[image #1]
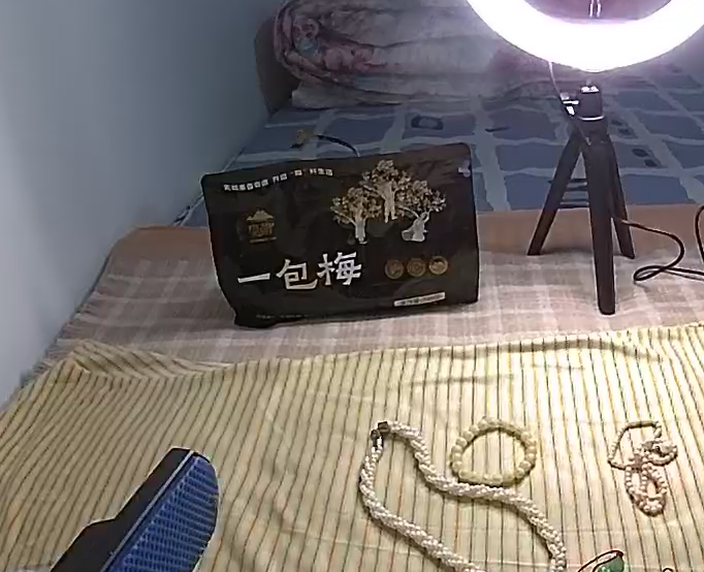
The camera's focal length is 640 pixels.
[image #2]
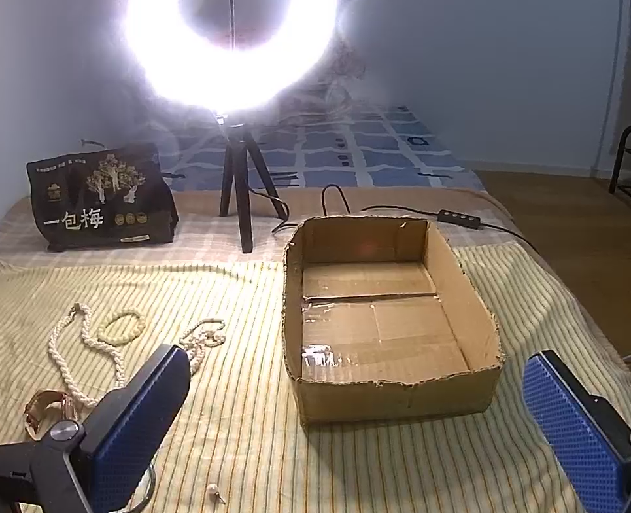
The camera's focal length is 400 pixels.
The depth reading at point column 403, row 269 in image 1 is 55.8 cm.
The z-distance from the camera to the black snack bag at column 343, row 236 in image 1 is 55.1 cm.
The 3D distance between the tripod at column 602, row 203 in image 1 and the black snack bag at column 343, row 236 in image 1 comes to 23.1 cm.
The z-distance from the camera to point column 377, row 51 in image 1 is 121.7 cm.
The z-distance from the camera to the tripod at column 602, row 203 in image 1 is 53.2 cm.
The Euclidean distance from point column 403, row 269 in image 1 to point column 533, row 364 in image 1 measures 14.5 cm.
